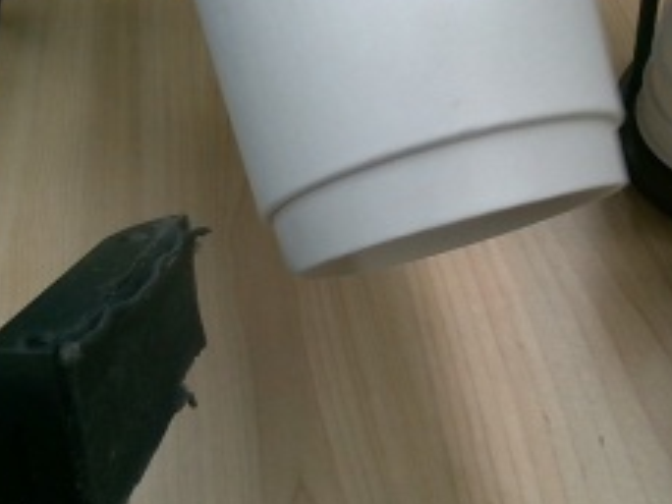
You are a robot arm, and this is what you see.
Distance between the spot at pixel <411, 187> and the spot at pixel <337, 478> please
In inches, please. 5.4 in
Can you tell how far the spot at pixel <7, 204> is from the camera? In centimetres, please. 28.9 cm
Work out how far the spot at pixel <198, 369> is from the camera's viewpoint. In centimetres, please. 23.2 cm
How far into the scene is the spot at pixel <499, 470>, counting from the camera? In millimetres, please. 196 mm
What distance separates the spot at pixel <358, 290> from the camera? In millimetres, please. 237 mm
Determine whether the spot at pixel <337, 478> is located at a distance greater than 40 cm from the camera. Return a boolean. False
